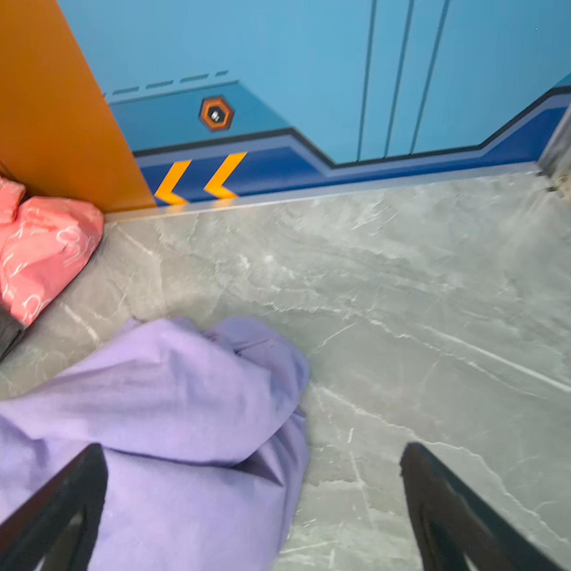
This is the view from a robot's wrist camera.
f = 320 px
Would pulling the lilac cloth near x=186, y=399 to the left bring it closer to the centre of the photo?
No

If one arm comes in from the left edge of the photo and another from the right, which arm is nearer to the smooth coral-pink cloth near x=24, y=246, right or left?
Left

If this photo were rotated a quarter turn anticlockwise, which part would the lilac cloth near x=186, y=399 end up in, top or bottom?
Bottom

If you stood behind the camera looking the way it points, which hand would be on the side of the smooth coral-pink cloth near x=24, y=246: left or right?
Left

